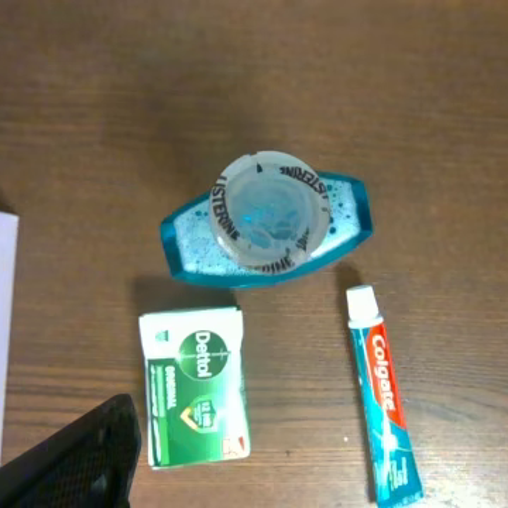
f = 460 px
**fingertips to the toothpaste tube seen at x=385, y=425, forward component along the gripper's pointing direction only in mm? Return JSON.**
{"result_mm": 139}

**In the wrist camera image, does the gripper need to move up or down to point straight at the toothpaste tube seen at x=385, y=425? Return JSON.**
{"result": "down"}

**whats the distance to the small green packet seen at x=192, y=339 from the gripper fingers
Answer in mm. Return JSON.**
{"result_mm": 178}

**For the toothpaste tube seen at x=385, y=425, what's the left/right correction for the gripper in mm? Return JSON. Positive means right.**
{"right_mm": 43}

